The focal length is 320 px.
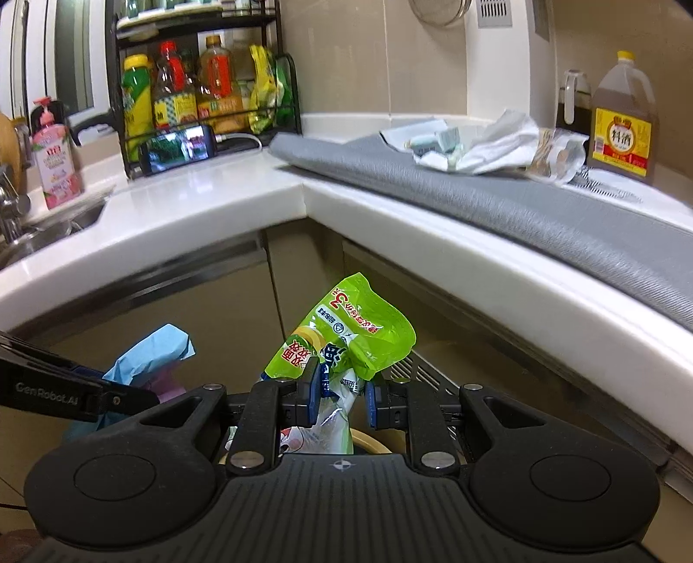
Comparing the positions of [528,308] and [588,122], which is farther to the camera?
[588,122]

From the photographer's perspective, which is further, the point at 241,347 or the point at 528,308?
the point at 241,347

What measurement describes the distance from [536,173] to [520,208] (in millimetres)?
174

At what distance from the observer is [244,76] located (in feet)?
2.334

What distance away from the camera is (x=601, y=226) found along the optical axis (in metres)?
0.178

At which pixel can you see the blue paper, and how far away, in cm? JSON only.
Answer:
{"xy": [151, 350], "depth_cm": 19.0}

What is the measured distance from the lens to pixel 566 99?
0.413 m

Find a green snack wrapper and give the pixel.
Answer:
(355, 334)

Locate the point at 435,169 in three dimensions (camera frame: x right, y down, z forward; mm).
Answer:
(100, -136, 338)

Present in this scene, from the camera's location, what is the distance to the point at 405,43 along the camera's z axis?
1.442 feet

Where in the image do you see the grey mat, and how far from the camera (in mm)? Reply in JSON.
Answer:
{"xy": [476, 195], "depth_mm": 198}

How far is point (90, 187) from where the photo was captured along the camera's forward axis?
598mm

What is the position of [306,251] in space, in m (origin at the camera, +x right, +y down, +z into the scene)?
(-0.047, -0.046, 0.384)

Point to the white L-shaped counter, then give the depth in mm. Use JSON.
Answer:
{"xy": [207, 190], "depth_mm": 348}

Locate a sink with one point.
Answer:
[47,234]

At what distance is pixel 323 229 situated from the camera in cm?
37.5

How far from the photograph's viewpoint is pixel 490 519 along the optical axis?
0.129 feet

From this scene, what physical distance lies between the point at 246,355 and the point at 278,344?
0.046 metres

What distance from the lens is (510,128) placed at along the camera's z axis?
0.969 feet

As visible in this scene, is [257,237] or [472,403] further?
[257,237]

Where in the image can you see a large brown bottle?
[621, 116]

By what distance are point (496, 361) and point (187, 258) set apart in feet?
0.964

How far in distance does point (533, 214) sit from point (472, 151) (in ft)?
0.623
